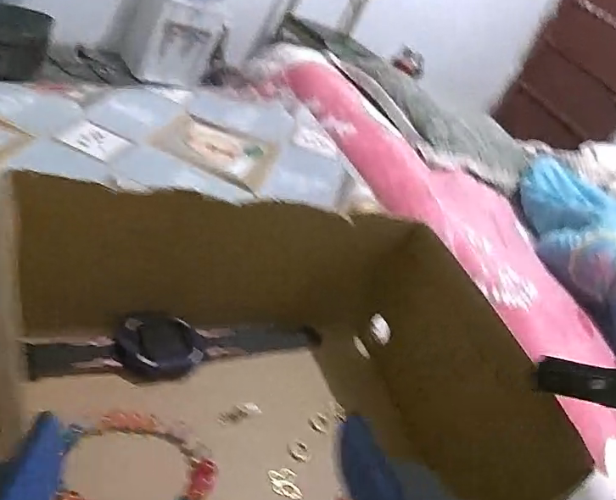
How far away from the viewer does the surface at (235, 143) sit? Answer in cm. It's 61.1 centimetres away.
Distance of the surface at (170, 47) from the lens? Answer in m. Roughly 1.796 metres.
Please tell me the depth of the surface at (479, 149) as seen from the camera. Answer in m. Looks like 0.955 metres.
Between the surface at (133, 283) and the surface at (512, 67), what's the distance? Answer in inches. roughly 129.2 inches
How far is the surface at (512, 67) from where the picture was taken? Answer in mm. Approximately 2997 millimetres.
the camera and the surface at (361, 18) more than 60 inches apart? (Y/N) Y
